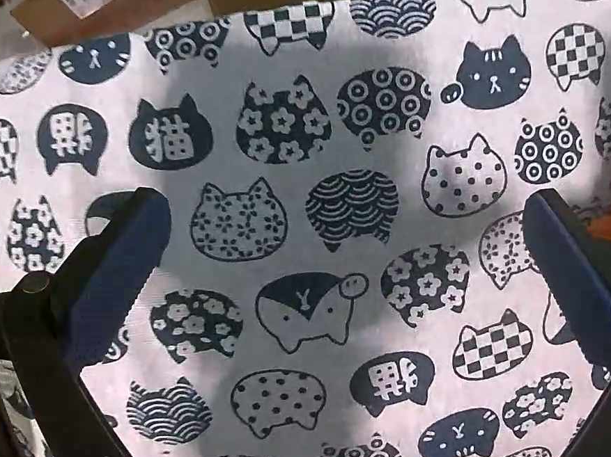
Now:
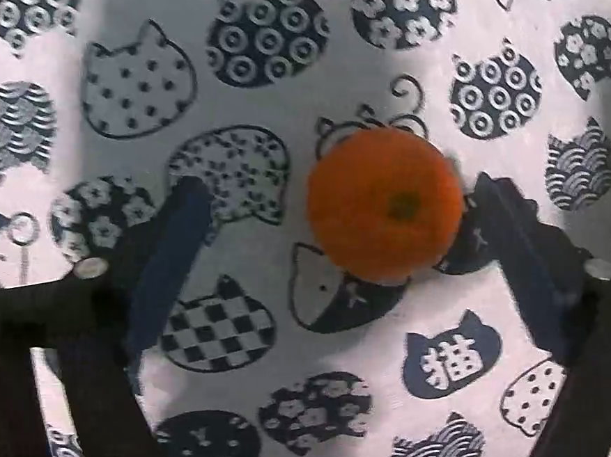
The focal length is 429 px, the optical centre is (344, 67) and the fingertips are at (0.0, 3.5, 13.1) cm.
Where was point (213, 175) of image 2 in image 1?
[510, 242]
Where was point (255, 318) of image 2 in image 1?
[521, 337]
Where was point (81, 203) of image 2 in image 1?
[412, 264]
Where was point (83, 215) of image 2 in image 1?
[413, 273]
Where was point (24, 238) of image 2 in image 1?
[354, 293]
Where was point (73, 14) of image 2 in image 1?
[420, 121]
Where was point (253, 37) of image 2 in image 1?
[541, 150]
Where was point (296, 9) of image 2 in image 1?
[566, 132]
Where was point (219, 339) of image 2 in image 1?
[493, 354]
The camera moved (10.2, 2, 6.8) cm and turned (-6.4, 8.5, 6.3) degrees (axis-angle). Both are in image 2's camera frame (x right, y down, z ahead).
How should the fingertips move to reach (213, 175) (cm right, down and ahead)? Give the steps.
Same point in image 1: (510, 242)
Lens distortion: too large to triangulate
Depth by eye ~ 13.3 cm
Right of the camera ~ -4.3 cm
Down from the camera ~ 3.6 cm
From the fingertips = (right, down, depth) - fingertips = (-4.3, 3.6, 13.3) - (0.0, 3.5, 13.1) = (-4.3, 0.1, 0.2) cm
Between the fingers? maybe
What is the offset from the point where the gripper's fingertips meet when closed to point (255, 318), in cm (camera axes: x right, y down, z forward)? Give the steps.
Same point in image 1: (521, 337)
Lens distortion: too large to triangulate
Depth by eye ~ 12.2 cm
Right of the camera ~ -2.9 cm
Down from the camera ~ 8.3 cm
From the fingertips = (right, down, depth) - fingertips = (-2.9, 8.3, 12.2) - (0.0, 3.5, 13.1) = (-2.9, 4.8, -0.9) cm
Between the fingers? no
